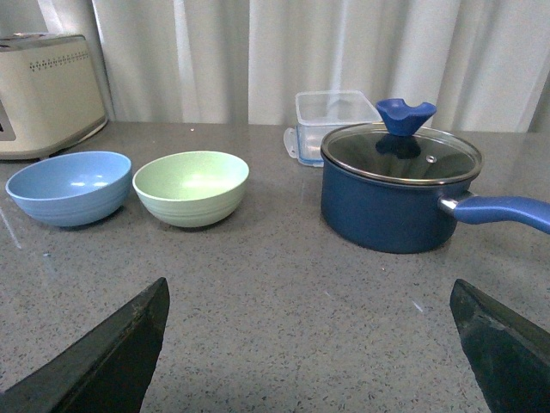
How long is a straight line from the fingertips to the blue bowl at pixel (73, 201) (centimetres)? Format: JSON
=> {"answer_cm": 34.1}
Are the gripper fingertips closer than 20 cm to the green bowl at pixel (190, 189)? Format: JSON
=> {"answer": false}
